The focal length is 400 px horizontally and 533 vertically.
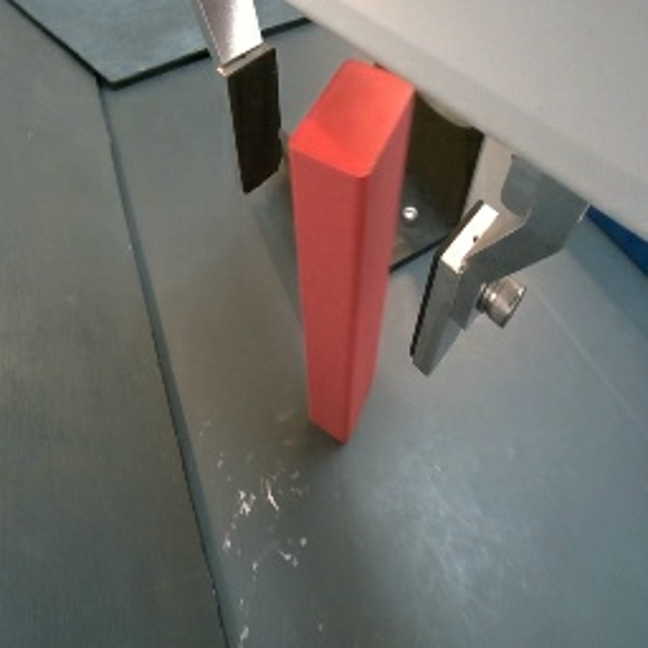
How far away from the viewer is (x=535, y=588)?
198 mm

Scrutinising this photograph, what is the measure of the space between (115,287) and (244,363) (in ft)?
0.31

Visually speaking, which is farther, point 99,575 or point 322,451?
point 322,451

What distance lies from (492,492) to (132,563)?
18.6 centimetres

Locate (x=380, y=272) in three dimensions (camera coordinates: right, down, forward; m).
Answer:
(0.026, -0.016, 0.163)

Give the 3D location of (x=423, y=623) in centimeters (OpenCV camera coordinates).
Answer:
(5.3, 11.1, 19.4)

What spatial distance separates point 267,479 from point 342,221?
0.14m

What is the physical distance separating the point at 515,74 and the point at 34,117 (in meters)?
0.35

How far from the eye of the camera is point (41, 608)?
0.482 feet

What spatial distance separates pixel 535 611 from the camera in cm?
19.4

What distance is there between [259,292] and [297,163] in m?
0.17

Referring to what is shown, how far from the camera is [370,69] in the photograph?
131mm

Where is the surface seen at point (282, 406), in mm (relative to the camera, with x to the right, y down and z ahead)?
(-21, 38, 246)

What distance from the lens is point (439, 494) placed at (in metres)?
0.22

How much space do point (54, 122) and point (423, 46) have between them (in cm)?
33.7

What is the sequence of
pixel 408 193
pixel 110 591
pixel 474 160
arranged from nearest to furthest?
1. pixel 110 591
2. pixel 474 160
3. pixel 408 193

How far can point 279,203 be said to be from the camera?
1.048ft

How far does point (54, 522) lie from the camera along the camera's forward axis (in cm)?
16.4

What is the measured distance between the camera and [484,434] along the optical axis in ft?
0.77

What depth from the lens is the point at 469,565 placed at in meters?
0.20

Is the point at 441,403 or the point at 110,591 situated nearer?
the point at 110,591

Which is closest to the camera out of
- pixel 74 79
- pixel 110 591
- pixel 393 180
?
pixel 393 180
